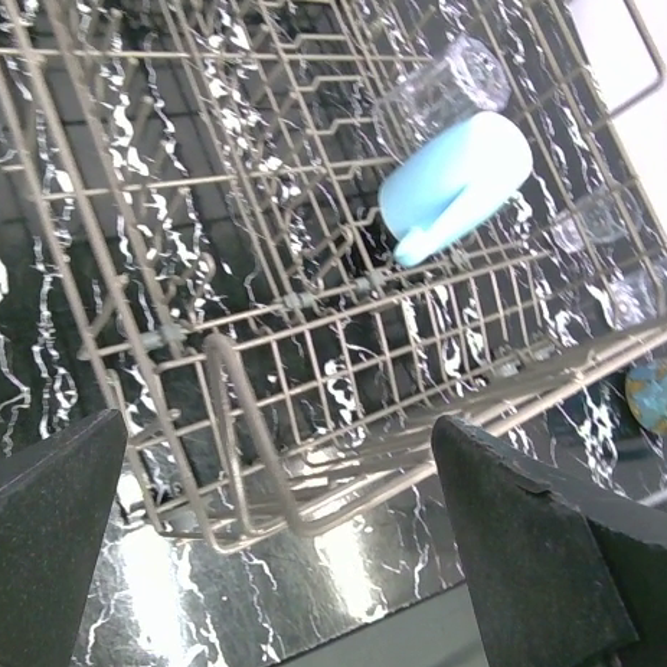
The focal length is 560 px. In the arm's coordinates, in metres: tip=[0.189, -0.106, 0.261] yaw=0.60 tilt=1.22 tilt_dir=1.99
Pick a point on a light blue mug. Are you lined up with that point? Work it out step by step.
Light blue mug: pixel (467, 172)
Going straight down, the gripper lands at: (111, 486)
Offset right in the image ≈ 0.211 m
Offset up in the image ≈ 0.227 m
Image right, in the arm's axes = (cos(yaw), sin(yaw)) = (cos(0.60), sin(0.60)) = (0.825, 0.565)
Image up, in the arm's axes = (-sin(yaw), cos(yaw)) = (-0.565, 0.825)
Move = offset right × image right + offset up × image up = 0.211 × (0.825, 0.565) + 0.227 × (-0.565, 0.825) = (0.046, 0.306) m
New position = tip + move = (0.189, -0.106) + (0.046, 0.306) = (0.235, 0.200) m
Distance to move = √(0.046² + 0.306²) = 0.309 m
Lined up (within 0.02 m)? 0.309 ≥ 0.02, so no
